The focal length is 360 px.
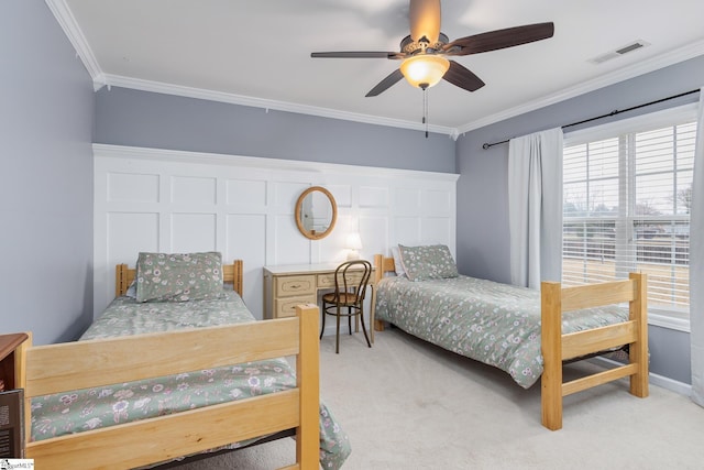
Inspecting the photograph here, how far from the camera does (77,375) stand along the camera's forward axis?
1120mm

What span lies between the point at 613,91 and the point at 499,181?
4.40 ft

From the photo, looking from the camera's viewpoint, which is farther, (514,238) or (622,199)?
(514,238)

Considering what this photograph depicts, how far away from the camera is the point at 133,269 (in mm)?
3180

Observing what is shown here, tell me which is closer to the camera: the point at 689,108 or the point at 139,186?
the point at 689,108

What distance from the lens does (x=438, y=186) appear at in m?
4.65

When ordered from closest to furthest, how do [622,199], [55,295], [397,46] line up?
[55,295] → [397,46] → [622,199]

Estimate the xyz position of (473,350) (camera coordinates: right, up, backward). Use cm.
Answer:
(91, -87, -271)

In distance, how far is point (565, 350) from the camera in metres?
2.21

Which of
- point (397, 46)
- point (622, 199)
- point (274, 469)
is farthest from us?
point (622, 199)

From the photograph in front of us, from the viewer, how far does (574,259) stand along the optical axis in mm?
3447

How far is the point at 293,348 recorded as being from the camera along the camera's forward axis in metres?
1.40

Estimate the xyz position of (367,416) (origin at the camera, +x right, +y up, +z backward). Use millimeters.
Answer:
(100, -1142, -2270)

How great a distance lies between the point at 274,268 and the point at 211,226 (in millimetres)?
722

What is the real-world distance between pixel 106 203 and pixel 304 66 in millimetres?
2053

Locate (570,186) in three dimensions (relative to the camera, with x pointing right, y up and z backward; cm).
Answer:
(212, 47, -351)

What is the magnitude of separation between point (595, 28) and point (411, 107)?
5.92 ft

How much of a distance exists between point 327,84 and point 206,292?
6.81 ft

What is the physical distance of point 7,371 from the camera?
101 centimetres

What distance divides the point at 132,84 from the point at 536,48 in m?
3.30

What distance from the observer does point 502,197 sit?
4.12m

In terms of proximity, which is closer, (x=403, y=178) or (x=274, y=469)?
(x=274, y=469)

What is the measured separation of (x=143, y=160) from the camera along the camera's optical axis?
3242mm
